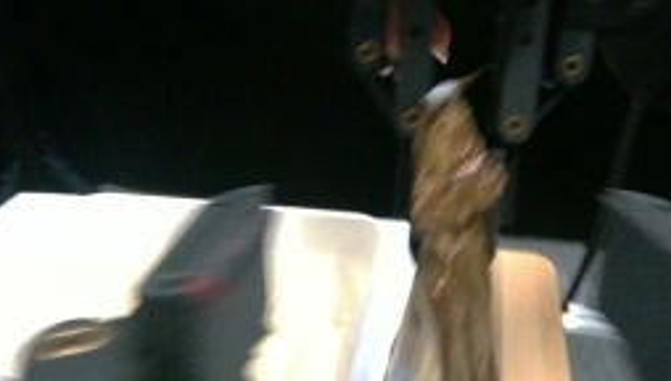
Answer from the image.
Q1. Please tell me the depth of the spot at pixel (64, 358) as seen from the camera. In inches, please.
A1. Depth: 2.6 in.

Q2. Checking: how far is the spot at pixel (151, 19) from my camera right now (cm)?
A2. The depth is 111.8 cm.

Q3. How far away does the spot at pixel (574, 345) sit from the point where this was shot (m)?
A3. 1.259 m.

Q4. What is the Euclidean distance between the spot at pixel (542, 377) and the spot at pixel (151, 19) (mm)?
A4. That's roughly 983 mm.

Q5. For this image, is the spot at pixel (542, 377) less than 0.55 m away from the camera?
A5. yes

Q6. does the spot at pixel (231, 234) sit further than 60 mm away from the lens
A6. yes

